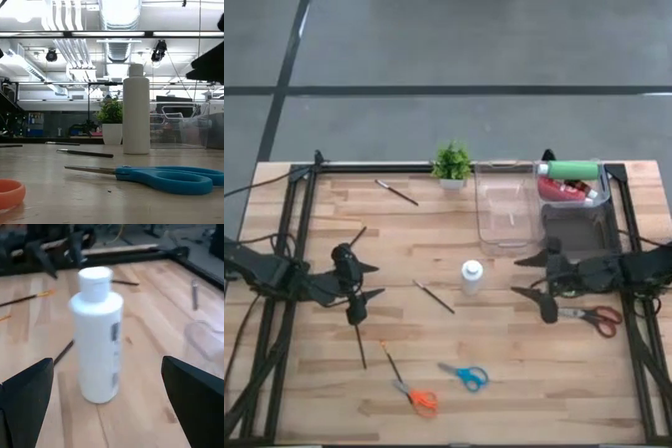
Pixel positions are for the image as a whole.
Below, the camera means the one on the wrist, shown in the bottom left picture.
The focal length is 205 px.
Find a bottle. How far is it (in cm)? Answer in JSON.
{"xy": [97, 335], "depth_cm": 19.0}
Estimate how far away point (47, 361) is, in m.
0.100
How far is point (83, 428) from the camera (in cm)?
23.3
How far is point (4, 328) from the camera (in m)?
0.393
